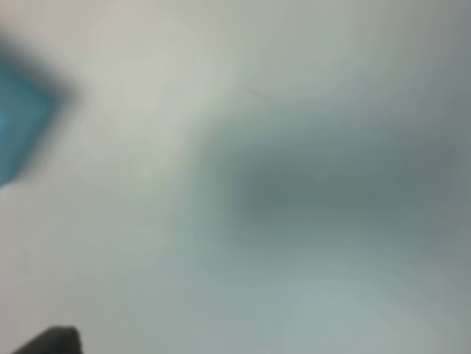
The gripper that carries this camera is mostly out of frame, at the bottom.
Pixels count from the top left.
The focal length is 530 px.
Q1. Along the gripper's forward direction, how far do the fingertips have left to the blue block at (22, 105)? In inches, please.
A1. 3.4 in

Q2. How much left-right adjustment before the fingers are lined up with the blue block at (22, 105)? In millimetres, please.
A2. 85 mm left

